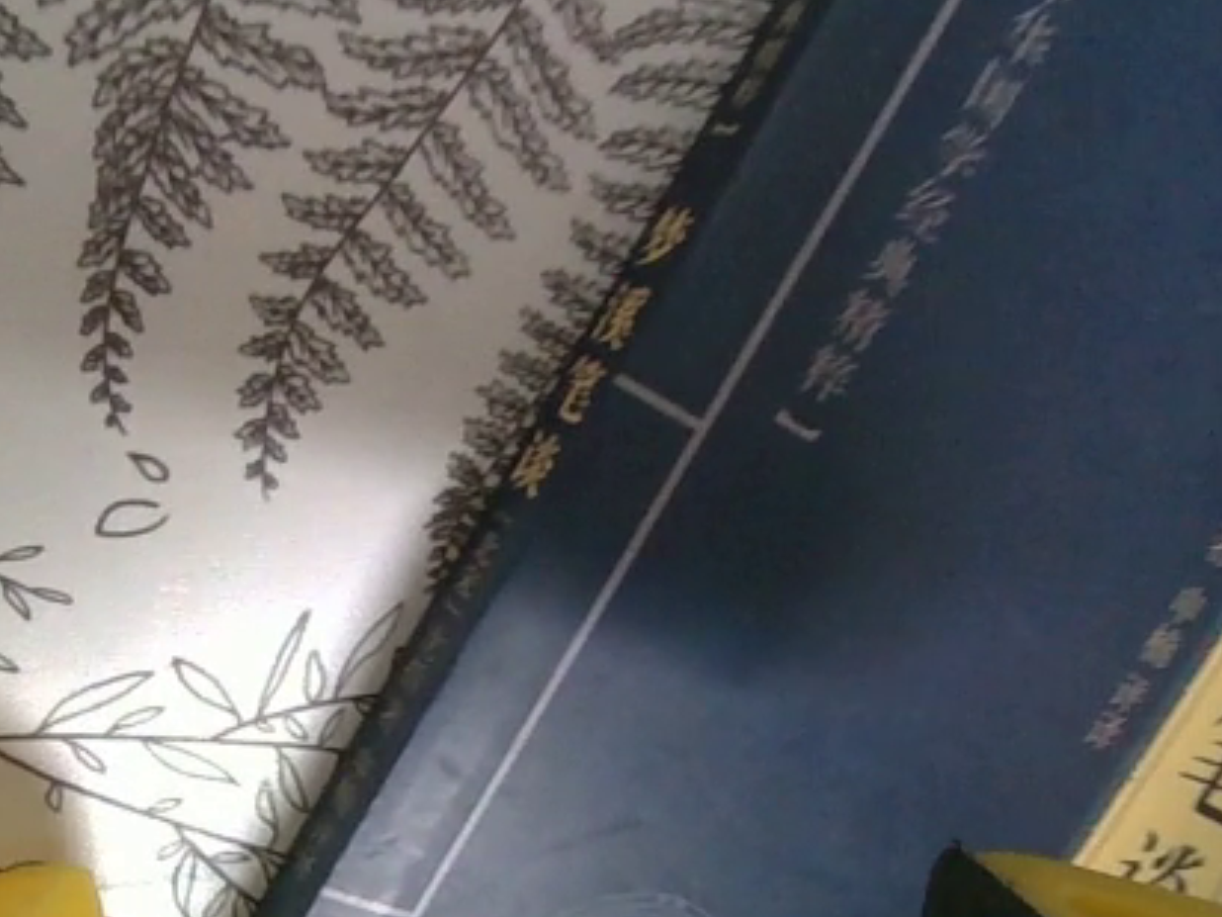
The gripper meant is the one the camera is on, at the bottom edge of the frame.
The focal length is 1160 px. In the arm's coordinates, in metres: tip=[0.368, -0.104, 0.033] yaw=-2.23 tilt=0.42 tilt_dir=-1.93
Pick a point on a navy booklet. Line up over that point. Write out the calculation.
Navy booklet: pixel (977, 479)
Spot straight below the gripper: (480, 845)
Error right in the picture: about 0.050 m
Error up in the picture: about 0.027 m
Picture right, in the arm's axes = (cos(yaw), sin(yaw)) = (cos(-2.23), sin(-2.23)) = (-0.612, -0.790)
Picture up, in the arm's axes = (-sin(yaw), cos(yaw)) = (0.790, -0.612)
Move = error right * picture right + error up * picture up = 0.050 * (-0.612, -0.790) + 0.027 * (0.790, -0.612) = (-0.009, -0.056) m
New position = tip + move = (0.368, -0.104) + (-0.009, -0.056) = (0.359, -0.160) m
Length of the move = sqrt((-0.009)^2 + (-0.056)^2) = 0.057 m
Lined up already (within 0.02 m)? 0.057 >= 0.02, so no
